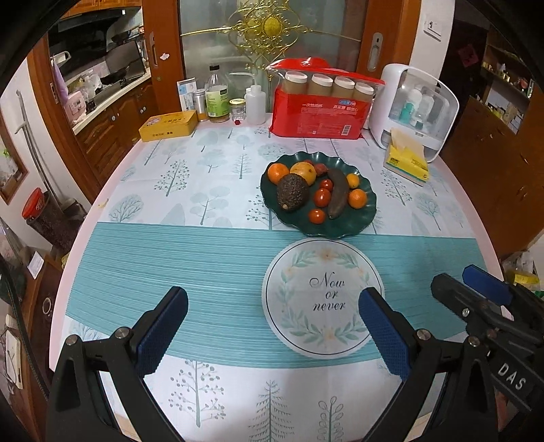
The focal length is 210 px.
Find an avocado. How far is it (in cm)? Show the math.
Location: (293, 190)
Edges: (284, 176), (299, 207)
Span in pixels = √((299 - 284)² + (207 - 176)²) = 34 px
Real span ≈ 6.2 cm
Depth = focal length · real span / span in pixels = 210 · 6.2 / 34 = 38.3 cm
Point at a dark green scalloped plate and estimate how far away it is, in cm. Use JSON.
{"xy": [352, 221], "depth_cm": 37.9}
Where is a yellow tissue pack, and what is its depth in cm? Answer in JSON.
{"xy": [405, 158], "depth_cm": 45.9}
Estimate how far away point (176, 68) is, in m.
0.50
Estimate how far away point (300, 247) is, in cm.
35.5
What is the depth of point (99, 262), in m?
0.31
